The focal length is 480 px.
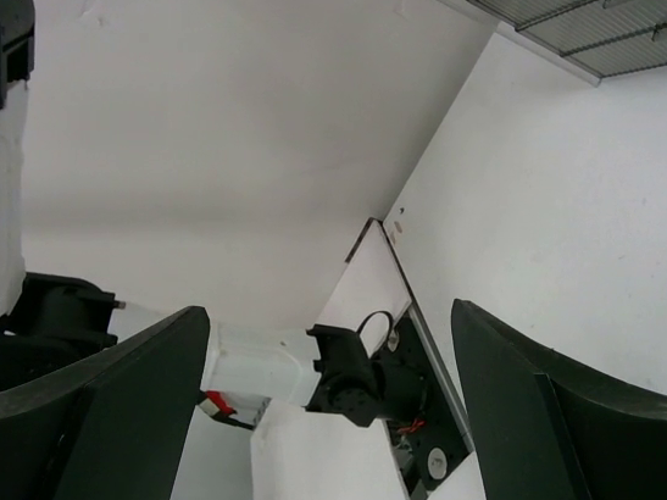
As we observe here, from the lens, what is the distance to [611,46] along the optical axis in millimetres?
355

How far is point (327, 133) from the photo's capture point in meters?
0.662

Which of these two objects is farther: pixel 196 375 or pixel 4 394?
pixel 196 375

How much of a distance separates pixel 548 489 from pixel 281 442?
0.886 metres

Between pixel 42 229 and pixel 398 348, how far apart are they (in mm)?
503

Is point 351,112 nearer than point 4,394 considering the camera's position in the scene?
No

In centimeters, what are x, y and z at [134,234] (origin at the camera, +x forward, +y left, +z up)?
(69.1, 28.3, 2.2)

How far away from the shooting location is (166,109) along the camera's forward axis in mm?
601

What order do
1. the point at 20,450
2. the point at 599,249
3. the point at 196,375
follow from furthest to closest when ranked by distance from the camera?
the point at 599,249, the point at 196,375, the point at 20,450

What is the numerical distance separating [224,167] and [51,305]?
1.047ft

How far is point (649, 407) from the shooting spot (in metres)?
0.065

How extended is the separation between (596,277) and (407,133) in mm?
375

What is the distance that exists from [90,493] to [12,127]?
0.307 meters

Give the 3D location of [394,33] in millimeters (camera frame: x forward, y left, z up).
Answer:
(601, -77, 272)

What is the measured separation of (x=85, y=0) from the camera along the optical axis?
0.521m

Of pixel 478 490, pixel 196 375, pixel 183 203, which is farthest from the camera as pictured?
pixel 183 203

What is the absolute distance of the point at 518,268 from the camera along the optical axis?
1.498ft

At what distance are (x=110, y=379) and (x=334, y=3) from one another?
576mm

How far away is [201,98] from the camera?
60.2 cm

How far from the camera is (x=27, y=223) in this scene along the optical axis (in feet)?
2.127

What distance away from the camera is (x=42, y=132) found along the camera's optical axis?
0.588m

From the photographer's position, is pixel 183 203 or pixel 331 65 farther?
pixel 183 203

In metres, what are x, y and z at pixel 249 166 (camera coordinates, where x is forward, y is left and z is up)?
(0.667, 0.115, 0.115)
